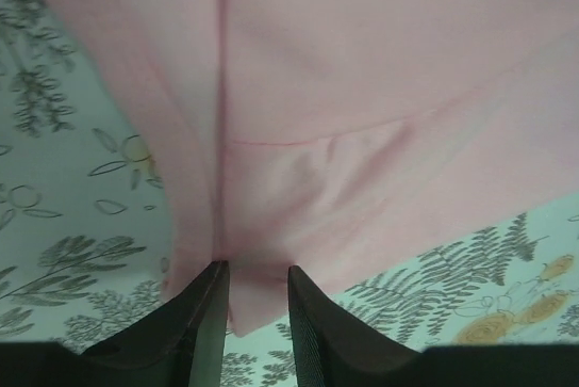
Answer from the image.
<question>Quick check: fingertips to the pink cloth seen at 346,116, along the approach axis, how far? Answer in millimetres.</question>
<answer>23 millimetres</answer>
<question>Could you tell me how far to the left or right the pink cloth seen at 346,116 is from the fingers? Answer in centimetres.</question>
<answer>right by 2.8 centimetres</answer>
